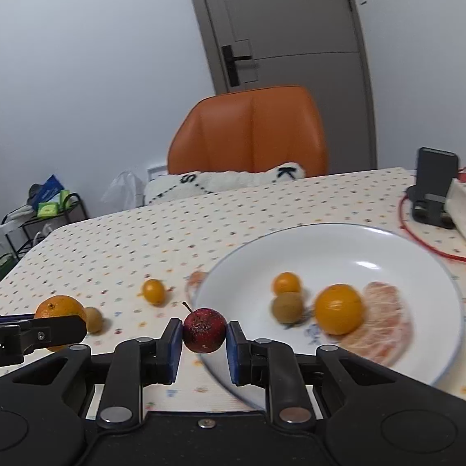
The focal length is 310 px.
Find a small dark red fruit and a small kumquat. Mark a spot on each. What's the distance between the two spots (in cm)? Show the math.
Small dark red fruit: at (204, 329), depth ≈ 12.9 cm
Small kumquat: at (287, 282), depth ≈ 24.6 cm
Offset across the image ≈ 6.8 cm
Depth offset = 24.6 − 12.9 = 11.7 cm
Total distance = √(offset across the image² + depth offset²) = √(6.8² + 11.7²) = 13.5 cm
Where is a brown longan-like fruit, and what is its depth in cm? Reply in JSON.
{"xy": [287, 307], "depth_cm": 22.7}
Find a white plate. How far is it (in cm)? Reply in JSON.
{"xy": [413, 248], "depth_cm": 22.2}
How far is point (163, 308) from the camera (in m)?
0.298
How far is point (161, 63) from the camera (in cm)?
143.9
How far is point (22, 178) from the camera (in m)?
1.862
